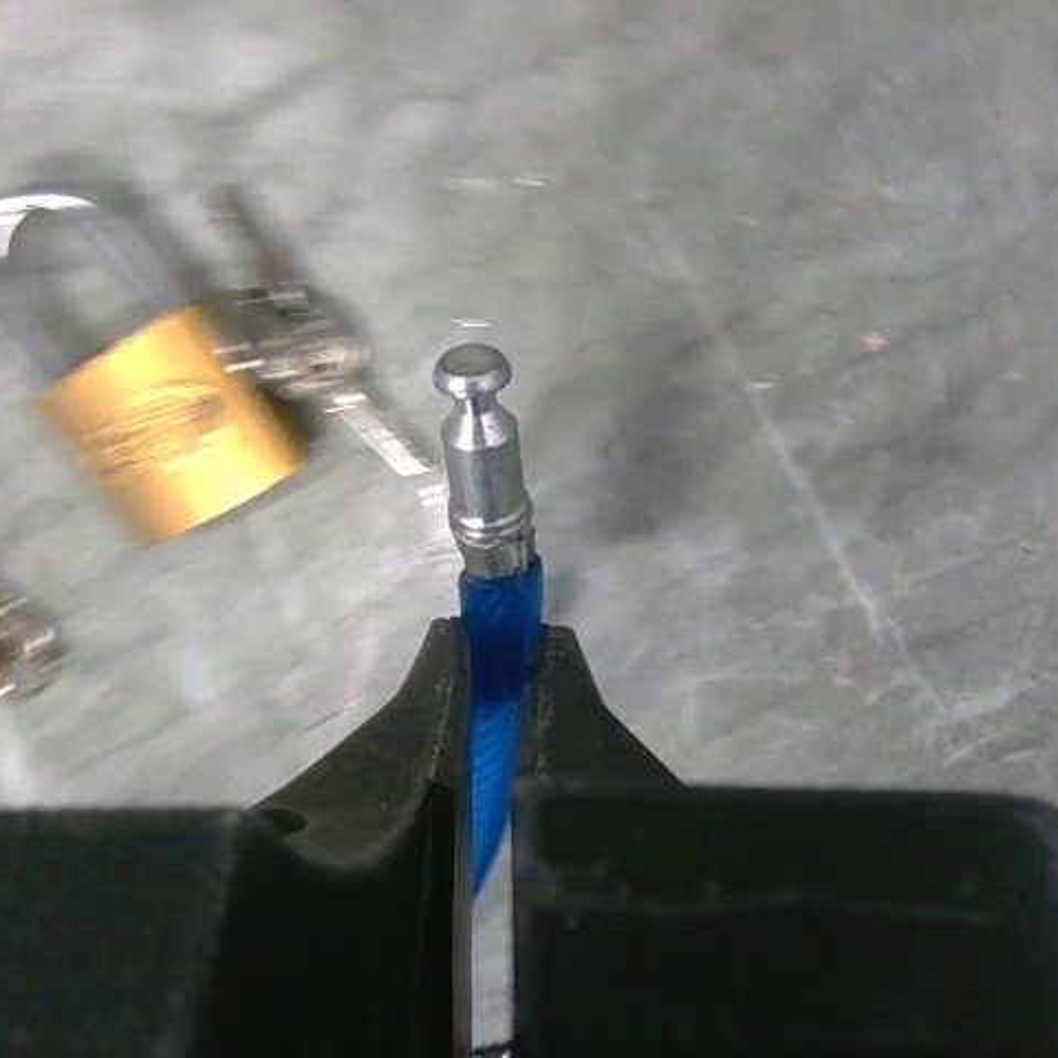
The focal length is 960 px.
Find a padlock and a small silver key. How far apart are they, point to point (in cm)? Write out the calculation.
Padlock: pixel (170, 424), depth ≈ 15.6 cm
Small silver key: pixel (307, 362), depth ≈ 15.6 cm
Offset across the image ≈ 2.4 cm
Depth offset = 15.6 − 15.6 = 0.0 cm
Total distance = √(offset across the image² + depth offset²) = √(2.4² + 0.0²) = 2.4 cm
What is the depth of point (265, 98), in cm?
14.2
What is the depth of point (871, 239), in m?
0.140
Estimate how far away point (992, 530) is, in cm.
15.8
